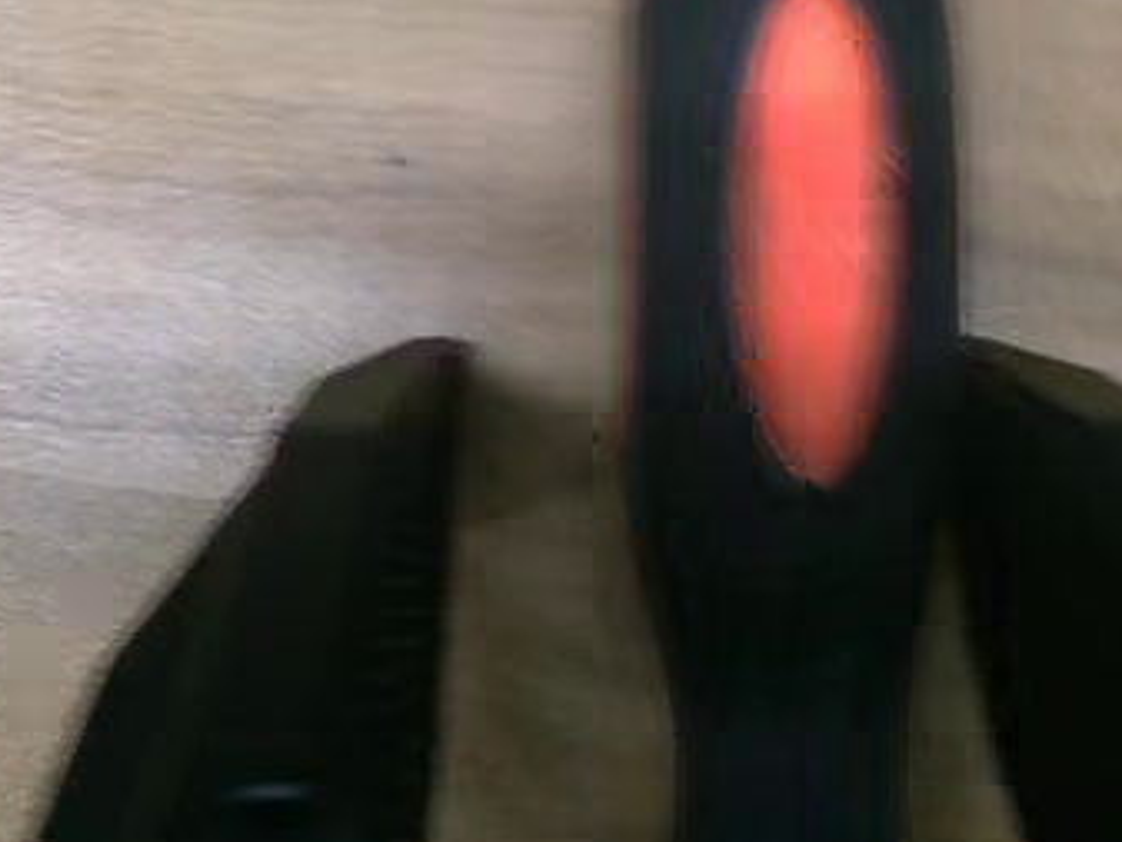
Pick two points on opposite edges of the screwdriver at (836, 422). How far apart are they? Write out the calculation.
Physical size ≈ 2.2 cm
Opposite edges: (627, 422), (950, 422)
Size in the image = 950 - 627 = 323 px
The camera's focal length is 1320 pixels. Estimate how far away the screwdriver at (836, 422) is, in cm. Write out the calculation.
Depth = focal length * physical size / size in the image = 1320 * 2.2 / 323 = 9.0 cm
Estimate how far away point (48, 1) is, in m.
0.111
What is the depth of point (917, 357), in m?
0.089
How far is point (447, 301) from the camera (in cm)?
10.8
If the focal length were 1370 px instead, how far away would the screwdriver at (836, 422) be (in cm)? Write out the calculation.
Depth = focal length * physical size / size in the image = 1370 * 2.2 / 323 = 9.3 cm
